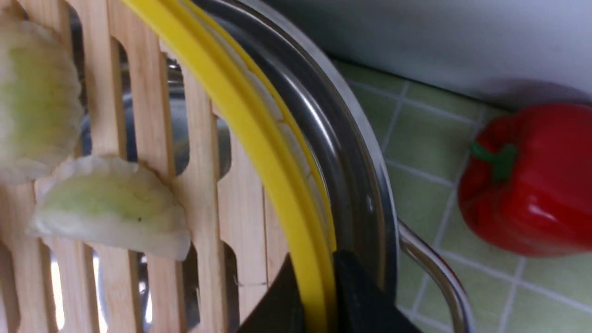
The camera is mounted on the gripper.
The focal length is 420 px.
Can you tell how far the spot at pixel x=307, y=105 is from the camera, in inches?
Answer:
7.9 in or so.
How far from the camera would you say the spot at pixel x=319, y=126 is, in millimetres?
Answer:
That's 200 mm.
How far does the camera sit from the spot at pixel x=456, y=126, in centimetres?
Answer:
Close to 26.0 cm.
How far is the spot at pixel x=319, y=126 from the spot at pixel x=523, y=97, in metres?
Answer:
0.125 m
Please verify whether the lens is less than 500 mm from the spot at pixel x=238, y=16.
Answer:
yes
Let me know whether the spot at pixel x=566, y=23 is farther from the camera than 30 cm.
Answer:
no
